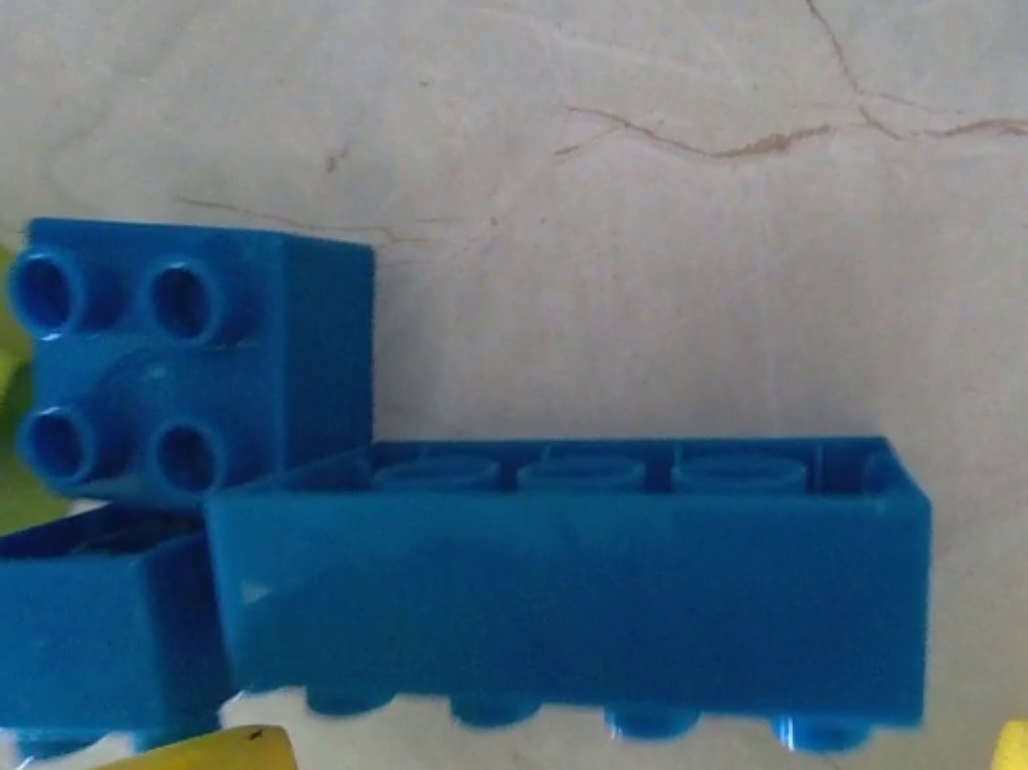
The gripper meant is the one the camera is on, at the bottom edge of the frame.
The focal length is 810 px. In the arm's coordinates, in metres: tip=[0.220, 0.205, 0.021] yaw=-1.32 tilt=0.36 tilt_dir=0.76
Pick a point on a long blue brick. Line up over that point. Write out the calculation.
Long blue brick: at (578, 574)
Going straight down, the gripper lands at: (657, 722)
Gap right in the picture ≈ -0.002 m
Gap up in the picture ≈ 0.029 m
Picture right, in the arm's axes = (cos(yaw), sin(yaw)) = (cos(-1.32), sin(-1.32)) = (0.248, -0.969)
Picture up, in the arm's axes = (-sin(yaw), cos(yaw)) = (0.969, 0.248)
Move = gap right × picture right + gap up × picture up = -0.002 × (0.248, -0.969) + 0.029 × (0.969, 0.248) = (0.028, 0.009) m
New position = tip + move = (0.220, 0.205) + (0.028, 0.009) = (0.248, 0.214) m
Distance to move = √(0.028² + 0.009²) = 0.029 m
Already lined up (within 0.02 m)? 0.029 ≥ 0.02, so no
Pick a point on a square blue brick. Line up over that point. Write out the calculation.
Square blue brick: at (189, 379)
Going straight down, the gripper lands at: (657, 722)
Gap right in the picture ≈ -0.047 m
Gap up in the picture ≈ 0.046 m
Picture right, in the arm's axes = (cos(yaw), sin(yaw)) = (cos(-1.32), sin(-1.32)) = (0.248, -0.969)
Picture up, in the arm's axes = (-sin(yaw), cos(yaw)) = (0.969, 0.248)
Move = gap right × picture right + gap up × picture up = -0.047 × (0.248, -0.969) + 0.046 × (0.969, 0.248) = (0.033, 0.057) m
New position = tip + move = (0.220, 0.205) + (0.033, 0.057) = (0.253, 0.262) m
Distance to move = √(0.033² + 0.057²) = 0.066 m
Already lined up (within 0.02 m)? 0.066 ≥ 0.02, so no
